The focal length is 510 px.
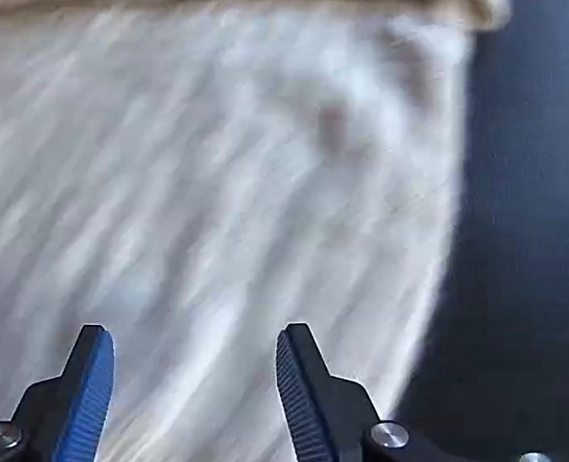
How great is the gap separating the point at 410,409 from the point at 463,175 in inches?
4.21

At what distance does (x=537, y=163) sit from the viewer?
222 millimetres

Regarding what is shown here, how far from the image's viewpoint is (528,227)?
0.671 feet

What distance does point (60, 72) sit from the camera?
11.45 inches

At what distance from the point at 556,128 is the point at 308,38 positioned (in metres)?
0.143

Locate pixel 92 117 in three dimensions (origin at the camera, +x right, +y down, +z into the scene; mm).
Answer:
(-103, -62, 257)

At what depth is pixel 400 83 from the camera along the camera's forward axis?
0.244 metres

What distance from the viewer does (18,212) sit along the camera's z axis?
226mm

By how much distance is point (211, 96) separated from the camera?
0.825 ft

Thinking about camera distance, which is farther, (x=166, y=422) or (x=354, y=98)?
(x=354, y=98)

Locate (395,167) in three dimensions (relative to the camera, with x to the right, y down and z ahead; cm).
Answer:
(4.9, -2.7, 21.9)

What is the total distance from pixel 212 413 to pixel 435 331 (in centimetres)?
8.6

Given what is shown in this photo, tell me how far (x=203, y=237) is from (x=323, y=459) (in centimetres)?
13.5

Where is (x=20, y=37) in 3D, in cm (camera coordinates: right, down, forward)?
(-19.5, -14.8, 32.7)

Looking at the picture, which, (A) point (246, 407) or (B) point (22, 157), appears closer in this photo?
(A) point (246, 407)

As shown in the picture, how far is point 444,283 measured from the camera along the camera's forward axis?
0.633 feet

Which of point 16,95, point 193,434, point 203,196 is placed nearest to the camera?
point 193,434

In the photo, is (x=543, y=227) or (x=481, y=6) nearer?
(x=543, y=227)

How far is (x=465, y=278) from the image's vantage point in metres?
0.194

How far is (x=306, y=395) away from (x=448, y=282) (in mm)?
111

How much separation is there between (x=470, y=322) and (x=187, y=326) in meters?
0.108

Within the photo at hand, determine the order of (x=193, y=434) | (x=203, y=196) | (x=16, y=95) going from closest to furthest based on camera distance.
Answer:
(x=193, y=434), (x=203, y=196), (x=16, y=95)

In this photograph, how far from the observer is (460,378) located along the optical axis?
0.172 metres
